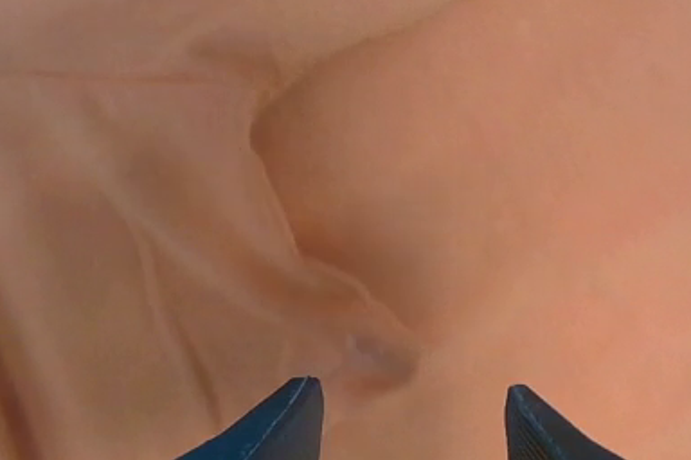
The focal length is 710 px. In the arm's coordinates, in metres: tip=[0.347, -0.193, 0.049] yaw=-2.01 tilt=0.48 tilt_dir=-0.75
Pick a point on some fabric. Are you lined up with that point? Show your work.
Fabric: at (634, 144)
Going straight down, the gripper lands at: (388, 326)
Error right in the image ≈ 0.058 m
Error up in the image ≈ 0.045 m
Image right, in the arm's axes = (cos(yaw), sin(yaw)) = (cos(-2.01), sin(-2.01)) = (-0.425, -0.905)
Image up, in the arm's axes = (-sin(yaw), cos(yaw)) = (0.905, -0.425)
Move = error right · image right + error up · image up = 0.058 · (-0.425, -0.905) + 0.045 · (0.905, -0.425) = (0.016, -0.072) m
New position = tip + move = (0.347, -0.193) + (0.016, -0.072) = (0.363, -0.265) m
Distance to move = √(0.016² + (-0.072)²) = 0.074 m
Lined up (within 0.02 m)? 0.074 ≥ 0.02, so no
